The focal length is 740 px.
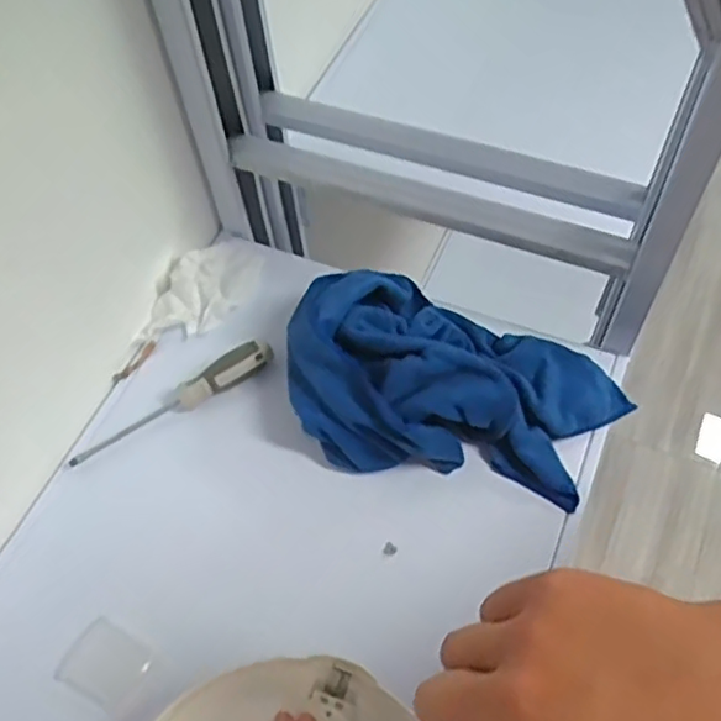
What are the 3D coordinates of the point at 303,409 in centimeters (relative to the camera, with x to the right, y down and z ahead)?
(-4.5, 3.8, 58.1)

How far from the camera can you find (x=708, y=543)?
1.451 m

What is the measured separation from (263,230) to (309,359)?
9.54 inches

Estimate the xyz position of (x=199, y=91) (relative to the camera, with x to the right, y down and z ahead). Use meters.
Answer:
(-0.131, -0.218, 0.604)

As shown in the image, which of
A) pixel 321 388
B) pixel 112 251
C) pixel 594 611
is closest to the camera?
pixel 594 611

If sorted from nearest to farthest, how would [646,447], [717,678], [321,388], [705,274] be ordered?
[717,678] → [321,388] → [646,447] → [705,274]

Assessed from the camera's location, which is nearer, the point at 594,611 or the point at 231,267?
the point at 594,611

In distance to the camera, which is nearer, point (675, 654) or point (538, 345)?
point (675, 654)

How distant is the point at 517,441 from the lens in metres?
0.582

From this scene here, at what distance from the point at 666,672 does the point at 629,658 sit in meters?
0.012

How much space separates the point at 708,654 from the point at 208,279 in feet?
1.790

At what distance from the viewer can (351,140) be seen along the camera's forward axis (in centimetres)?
67.1

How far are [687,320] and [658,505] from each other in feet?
1.776

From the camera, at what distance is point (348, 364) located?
1.860 feet

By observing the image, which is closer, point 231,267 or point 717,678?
point 717,678

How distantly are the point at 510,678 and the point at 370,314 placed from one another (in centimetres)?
36.4

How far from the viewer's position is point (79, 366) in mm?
640

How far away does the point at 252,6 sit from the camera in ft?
2.002

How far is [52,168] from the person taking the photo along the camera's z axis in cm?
59.4

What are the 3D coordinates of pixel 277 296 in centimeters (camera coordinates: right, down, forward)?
(-8.0, -6.1, 71.5)

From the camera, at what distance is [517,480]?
58.6cm

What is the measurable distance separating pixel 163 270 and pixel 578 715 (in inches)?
21.35

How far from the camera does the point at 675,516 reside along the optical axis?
147.8cm
